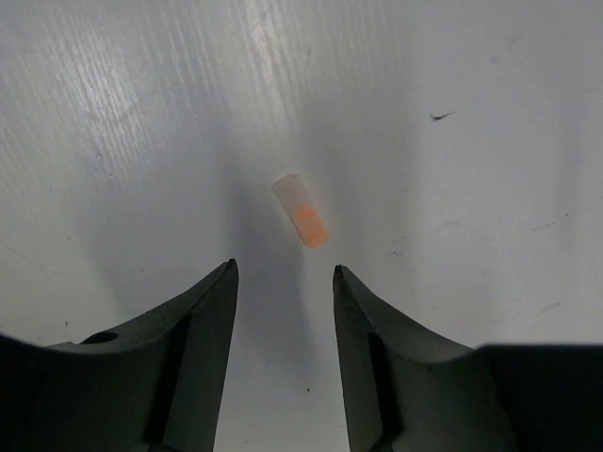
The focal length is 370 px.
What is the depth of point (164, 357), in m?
0.071
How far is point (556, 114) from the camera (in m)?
0.207
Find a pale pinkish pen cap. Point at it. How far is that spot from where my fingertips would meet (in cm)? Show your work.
Where the fingertips would meet: at (285, 272), depth ≈ 14.9 cm
Pale pinkish pen cap: at (289, 190), depth ≈ 19.0 cm
Forward = object depth − fingertip depth = 19.0 − 14.9 = 4.1 cm
Right of the fingertips ≈ 0.1 cm
Down from the fingertips ≈ -3.7 cm
Distance = √(forward² + right² + down²) = √(4.1² + 0.1² + (-3.7)²) = 5.5 cm
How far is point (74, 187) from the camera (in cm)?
17.0
